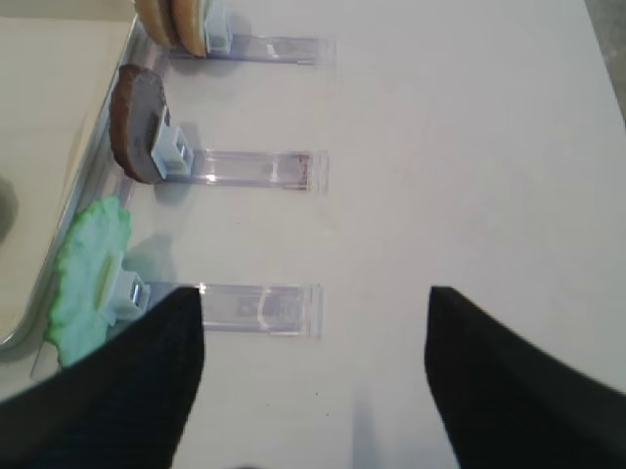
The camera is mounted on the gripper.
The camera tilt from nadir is 28 degrees.
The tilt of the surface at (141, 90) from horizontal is 90 degrees.
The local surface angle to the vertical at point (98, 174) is 80 degrees.
